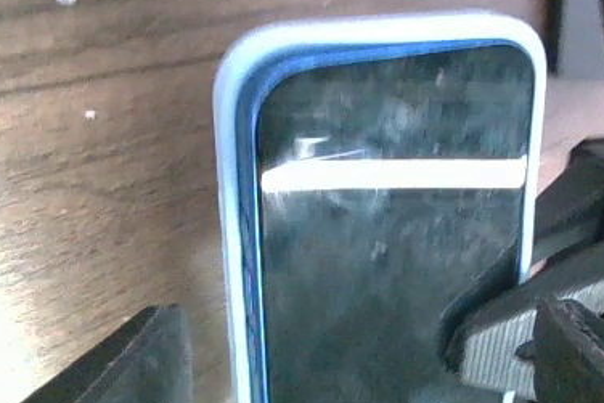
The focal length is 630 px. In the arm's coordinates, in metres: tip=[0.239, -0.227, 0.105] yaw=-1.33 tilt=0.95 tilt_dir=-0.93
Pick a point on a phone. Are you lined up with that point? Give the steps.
Phone: pixel (378, 148)
Where the gripper would land if lowered vertically: (51, 226)
Offset right in the image ~ 0.027 m
Offset up in the image ~ 0.024 m
Image right, in the arm's axes = (cos(yaw), sin(yaw)) = (cos(-1.33), sin(-1.33)) = (0.238, -0.971)
Image up, in the arm's axes = (-sin(yaw), cos(yaw)) = (0.971, 0.238)
Move = offset right * image right + offset up * image up = 0.027 * (0.238, -0.971) + 0.024 * (0.971, 0.238) = (0.030, -0.021) m
Target = tip + move = (0.239, -0.227) + (0.030, -0.021) = (0.269, -0.248) m
Distance to move = sqrt(0.030**2 + (-0.021)**2) = 0.037 m
Lined up (within 0.02 m)? 0.037 >= 0.02, so no
